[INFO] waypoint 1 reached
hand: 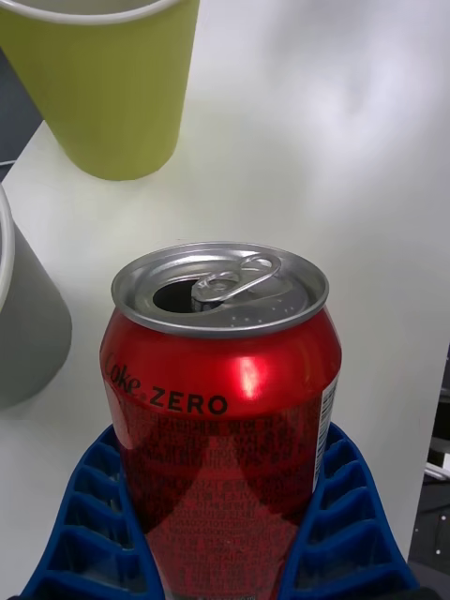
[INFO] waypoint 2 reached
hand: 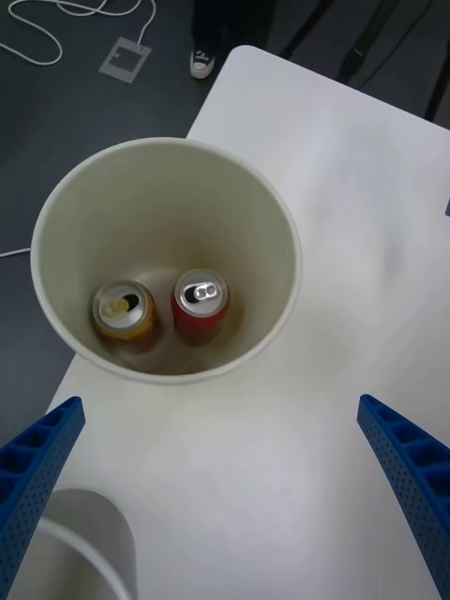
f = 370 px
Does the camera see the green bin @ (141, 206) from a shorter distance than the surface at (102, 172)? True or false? false
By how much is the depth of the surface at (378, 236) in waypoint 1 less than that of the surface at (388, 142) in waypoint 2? 18.1 cm
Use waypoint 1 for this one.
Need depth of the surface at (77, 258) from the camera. around 44.2 cm
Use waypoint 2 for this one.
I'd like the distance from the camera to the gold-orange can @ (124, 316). around 36.7 cm
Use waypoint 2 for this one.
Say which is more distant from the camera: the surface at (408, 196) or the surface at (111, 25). the surface at (111, 25)
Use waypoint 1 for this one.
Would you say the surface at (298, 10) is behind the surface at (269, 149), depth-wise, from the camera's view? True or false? true
